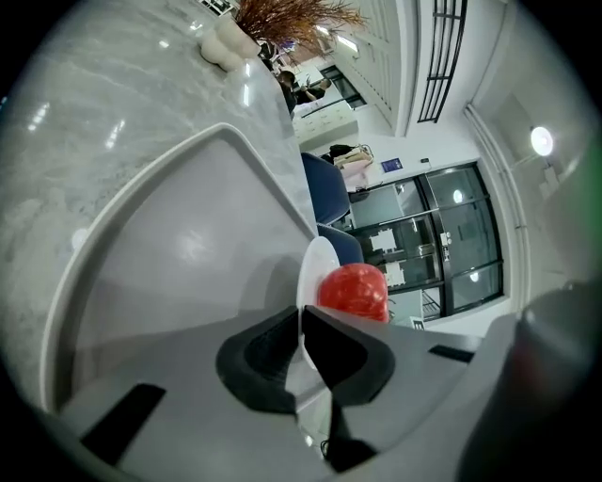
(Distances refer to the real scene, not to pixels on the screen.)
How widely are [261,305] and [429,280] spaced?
12.825 feet

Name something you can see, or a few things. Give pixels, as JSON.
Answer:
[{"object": "white plate", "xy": [319, 268]}]

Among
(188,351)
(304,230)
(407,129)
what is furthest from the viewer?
(407,129)

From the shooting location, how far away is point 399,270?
2829 millimetres

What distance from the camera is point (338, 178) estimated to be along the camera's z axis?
70.6 cm

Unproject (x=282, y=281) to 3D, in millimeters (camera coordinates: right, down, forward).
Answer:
(-23, 58, 179)

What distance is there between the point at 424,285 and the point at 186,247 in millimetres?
3979

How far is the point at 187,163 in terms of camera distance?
0.298ft

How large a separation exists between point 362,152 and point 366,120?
58.60 inches

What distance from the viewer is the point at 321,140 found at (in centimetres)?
319.7

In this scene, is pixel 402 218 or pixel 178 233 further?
pixel 402 218

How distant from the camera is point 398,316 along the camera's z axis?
2766 mm

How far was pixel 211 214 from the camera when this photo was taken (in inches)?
4.29

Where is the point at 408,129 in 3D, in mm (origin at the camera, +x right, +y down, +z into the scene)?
(2437, -2432, 2270)

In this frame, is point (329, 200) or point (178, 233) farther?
point (329, 200)

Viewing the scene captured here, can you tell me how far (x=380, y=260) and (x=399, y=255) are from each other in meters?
0.447

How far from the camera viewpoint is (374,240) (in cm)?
310.5

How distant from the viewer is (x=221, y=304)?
0.325 ft
